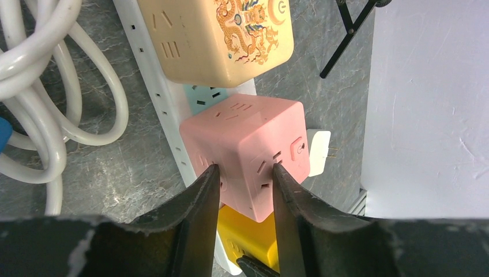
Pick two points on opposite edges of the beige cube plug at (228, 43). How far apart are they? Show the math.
Physical span ~ 8.0 cm
Endpoints: (153, 43), (293, 43)
Span in the image = 293 - 153 = 140 px
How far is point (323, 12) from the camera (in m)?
0.310
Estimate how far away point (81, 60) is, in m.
0.144
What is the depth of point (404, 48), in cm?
44.7
